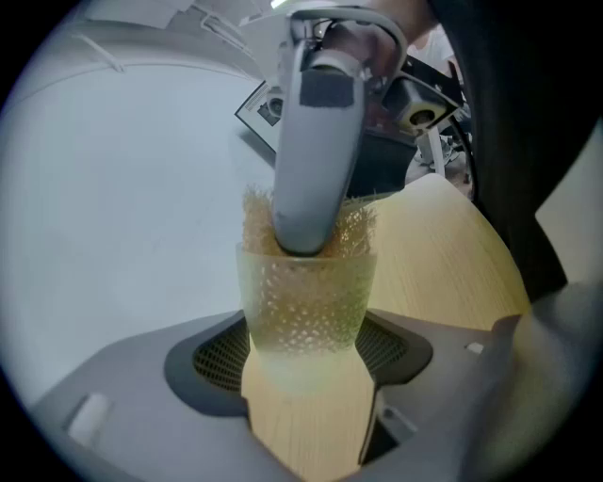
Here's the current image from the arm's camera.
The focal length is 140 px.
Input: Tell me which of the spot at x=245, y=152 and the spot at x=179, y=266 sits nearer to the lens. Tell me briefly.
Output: The spot at x=179, y=266 is the nearer one.
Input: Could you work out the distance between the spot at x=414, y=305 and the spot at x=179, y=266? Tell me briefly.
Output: About 20.2 inches apart.
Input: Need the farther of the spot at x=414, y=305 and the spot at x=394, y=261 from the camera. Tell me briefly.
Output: That would be the spot at x=394, y=261.
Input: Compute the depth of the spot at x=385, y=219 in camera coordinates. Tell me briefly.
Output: That's 9.6 inches.
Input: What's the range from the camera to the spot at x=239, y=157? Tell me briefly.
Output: 27.2 inches or so.
